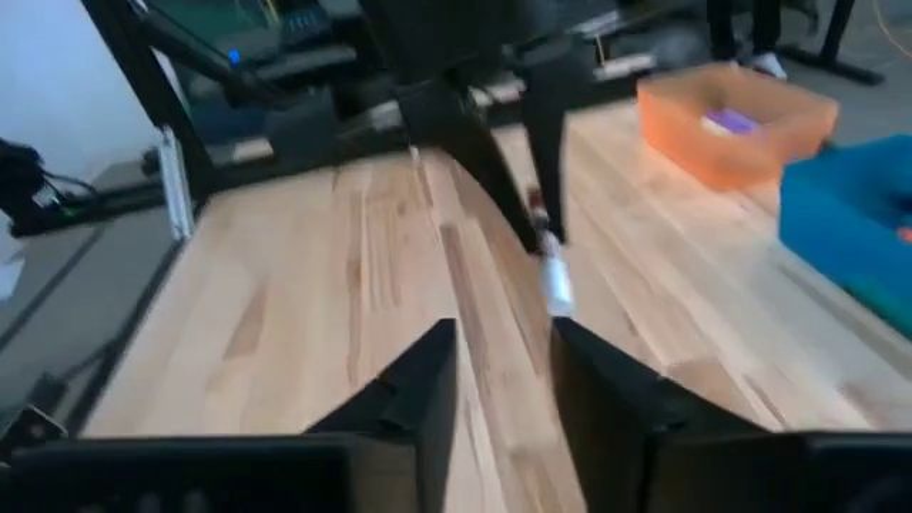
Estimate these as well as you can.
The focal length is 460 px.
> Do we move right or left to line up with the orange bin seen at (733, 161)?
Right.
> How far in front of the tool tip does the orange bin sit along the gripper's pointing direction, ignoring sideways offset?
14.5 in.
